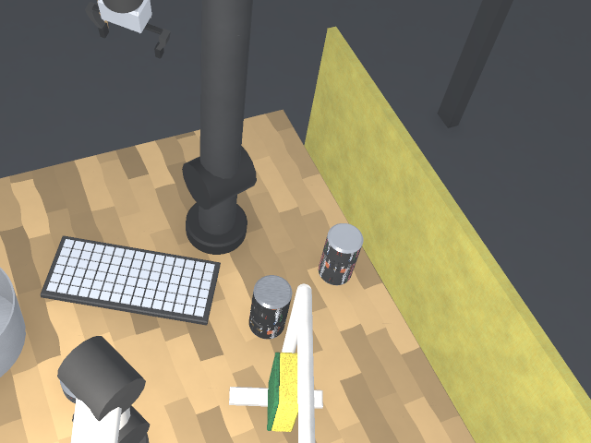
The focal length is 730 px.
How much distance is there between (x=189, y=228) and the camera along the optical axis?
139.5cm

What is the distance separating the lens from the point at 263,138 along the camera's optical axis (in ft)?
5.234

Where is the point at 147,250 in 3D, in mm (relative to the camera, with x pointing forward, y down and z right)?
(1379, 55, -280)

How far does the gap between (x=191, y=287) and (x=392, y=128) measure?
18.94 inches

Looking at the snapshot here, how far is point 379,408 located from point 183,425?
1.103 ft

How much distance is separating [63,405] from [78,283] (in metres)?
0.222

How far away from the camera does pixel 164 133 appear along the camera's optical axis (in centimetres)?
243.9

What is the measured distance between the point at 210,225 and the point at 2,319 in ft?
1.307

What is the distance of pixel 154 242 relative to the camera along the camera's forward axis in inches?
55.45

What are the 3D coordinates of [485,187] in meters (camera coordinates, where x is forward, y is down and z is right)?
(2.473, -0.114, 0.643)

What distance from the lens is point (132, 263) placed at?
4.460ft

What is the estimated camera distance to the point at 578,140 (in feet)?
8.724

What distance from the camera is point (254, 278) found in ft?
4.557

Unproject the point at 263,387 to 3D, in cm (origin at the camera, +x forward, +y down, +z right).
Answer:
(126.5, 28.7, -5.5)

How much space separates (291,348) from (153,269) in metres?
0.393

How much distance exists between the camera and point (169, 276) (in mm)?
1350

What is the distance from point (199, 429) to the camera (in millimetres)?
1209
